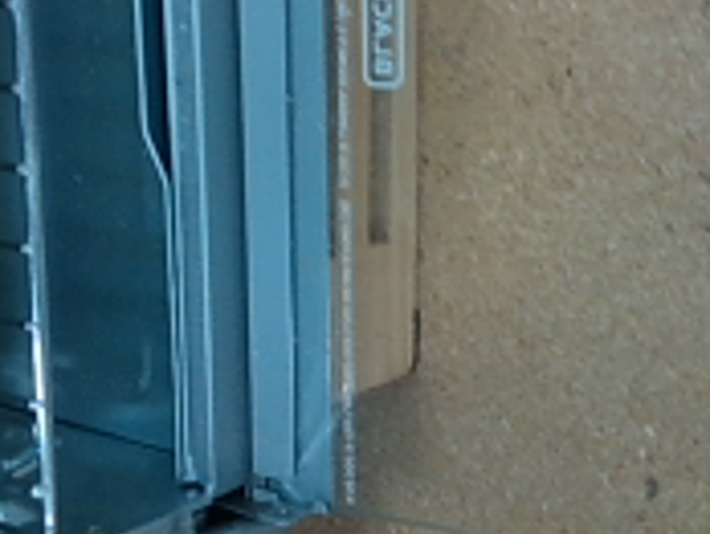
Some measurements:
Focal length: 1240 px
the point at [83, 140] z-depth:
36 cm
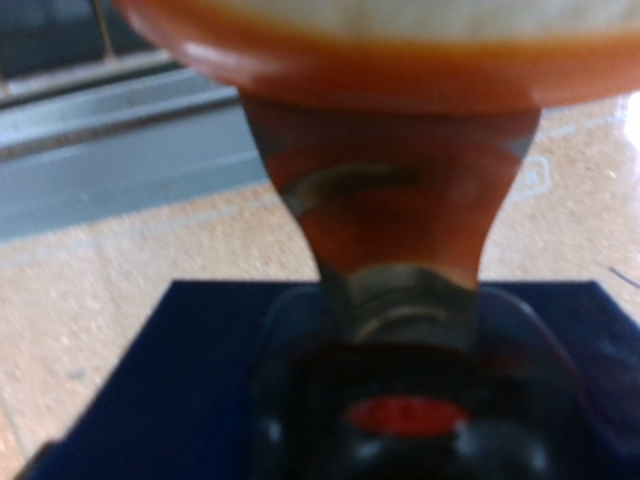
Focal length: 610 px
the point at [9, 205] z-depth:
16 cm
